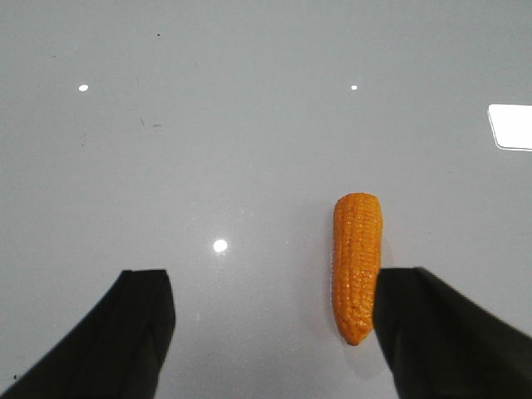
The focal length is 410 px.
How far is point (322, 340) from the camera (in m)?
0.34
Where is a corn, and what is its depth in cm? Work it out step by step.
Position in the image: (356, 265)
Endpoints: (354, 345), (359, 193)
Apparent size = sqrt((359 - 354)^2 + (345 - 193)^2) = 152 px
Actual size ≈ 13.1 cm
Depth = focal length * actual size / apparent size = 410 * 13.1 / 152 = 35.3 cm
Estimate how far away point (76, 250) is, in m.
0.41
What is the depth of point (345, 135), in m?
0.48
